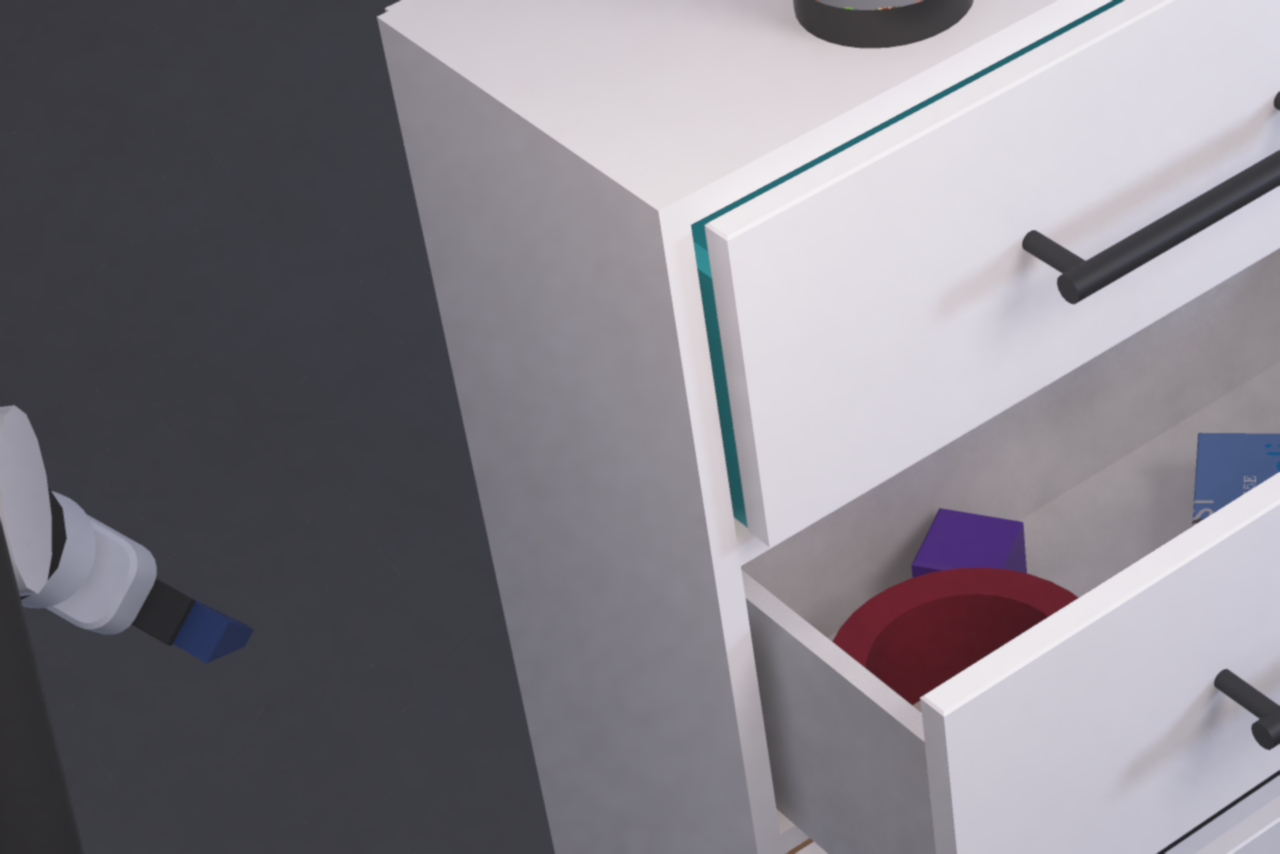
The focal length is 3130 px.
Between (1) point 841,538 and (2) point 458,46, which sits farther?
(1) point 841,538

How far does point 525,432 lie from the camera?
115.6 cm

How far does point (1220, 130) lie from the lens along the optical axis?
110.6 centimetres

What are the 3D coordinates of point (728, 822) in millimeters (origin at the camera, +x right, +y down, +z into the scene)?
(33, 148, 1168)

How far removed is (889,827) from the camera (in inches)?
43.11

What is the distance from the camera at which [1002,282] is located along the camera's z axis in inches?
42.25

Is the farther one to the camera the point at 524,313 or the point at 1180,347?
the point at 1180,347

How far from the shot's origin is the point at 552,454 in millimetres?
1144

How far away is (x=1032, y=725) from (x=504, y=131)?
0.871 ft

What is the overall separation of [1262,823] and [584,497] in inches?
15.15

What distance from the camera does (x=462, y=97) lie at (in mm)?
1062

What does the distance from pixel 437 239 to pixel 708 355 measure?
160 millimetres

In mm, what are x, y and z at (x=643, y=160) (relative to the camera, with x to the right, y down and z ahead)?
(1, -85, 1000)

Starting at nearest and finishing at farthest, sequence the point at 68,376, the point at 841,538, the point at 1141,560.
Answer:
the point at 1141,560
the point at 841,538
the point at 68,376

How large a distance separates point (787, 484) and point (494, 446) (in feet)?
0.559

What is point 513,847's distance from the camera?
5.224ft

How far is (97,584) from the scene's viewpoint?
4.341 ft

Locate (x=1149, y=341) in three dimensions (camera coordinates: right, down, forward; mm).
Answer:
(207, -35, 1273)

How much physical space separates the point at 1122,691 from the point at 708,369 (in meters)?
0.185

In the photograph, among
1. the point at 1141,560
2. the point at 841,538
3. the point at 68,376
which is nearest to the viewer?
the point at 1141,560

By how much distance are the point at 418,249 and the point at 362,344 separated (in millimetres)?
100

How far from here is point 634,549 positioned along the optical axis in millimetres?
1121

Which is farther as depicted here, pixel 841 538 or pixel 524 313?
pixel 841 538
